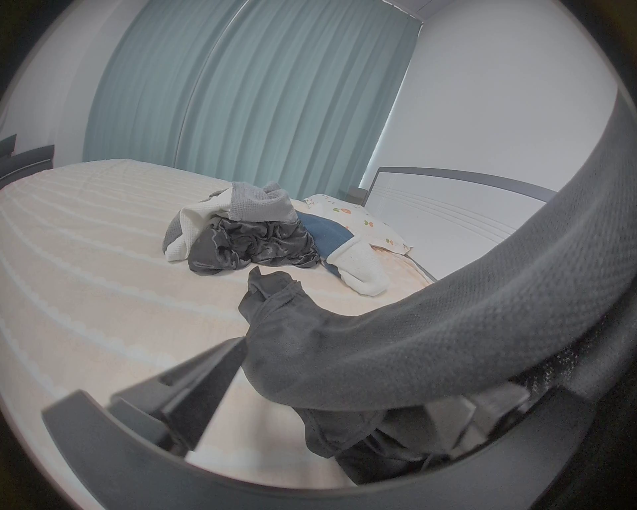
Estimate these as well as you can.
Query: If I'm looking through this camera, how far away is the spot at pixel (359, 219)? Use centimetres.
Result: 71.6
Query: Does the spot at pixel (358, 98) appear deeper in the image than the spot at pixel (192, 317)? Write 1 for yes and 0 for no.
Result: 1
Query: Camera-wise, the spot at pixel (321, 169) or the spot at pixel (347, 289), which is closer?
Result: spot at pixel (347, 289)
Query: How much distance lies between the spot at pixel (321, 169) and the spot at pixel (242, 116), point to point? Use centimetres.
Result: 83.8
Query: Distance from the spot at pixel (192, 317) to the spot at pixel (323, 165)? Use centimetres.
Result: 156.2
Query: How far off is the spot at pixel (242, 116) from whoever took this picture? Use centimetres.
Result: 112.4
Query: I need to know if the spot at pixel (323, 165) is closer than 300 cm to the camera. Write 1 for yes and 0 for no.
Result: 1
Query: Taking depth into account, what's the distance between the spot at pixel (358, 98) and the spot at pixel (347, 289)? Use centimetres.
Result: 170.4
